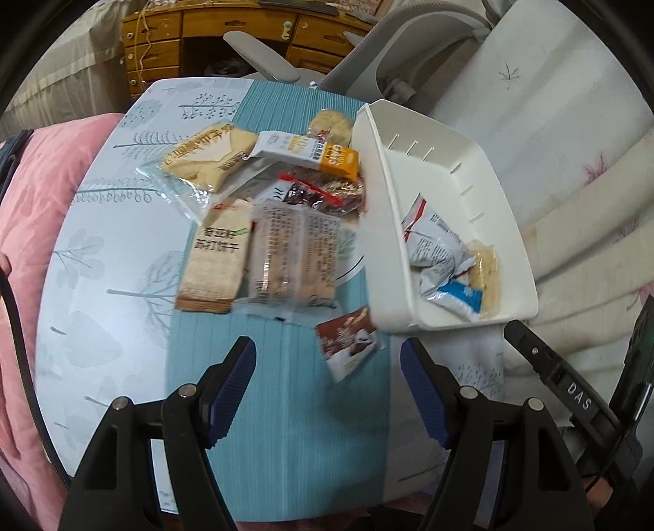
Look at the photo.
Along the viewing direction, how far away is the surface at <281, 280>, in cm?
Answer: 21.5
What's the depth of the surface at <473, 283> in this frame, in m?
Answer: 0.307
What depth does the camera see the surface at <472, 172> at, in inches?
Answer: 14.9
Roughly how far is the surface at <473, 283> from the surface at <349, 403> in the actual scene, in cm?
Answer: 23.0
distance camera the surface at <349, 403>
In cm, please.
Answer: 23.6
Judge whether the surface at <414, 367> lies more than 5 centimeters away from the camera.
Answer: Yes.
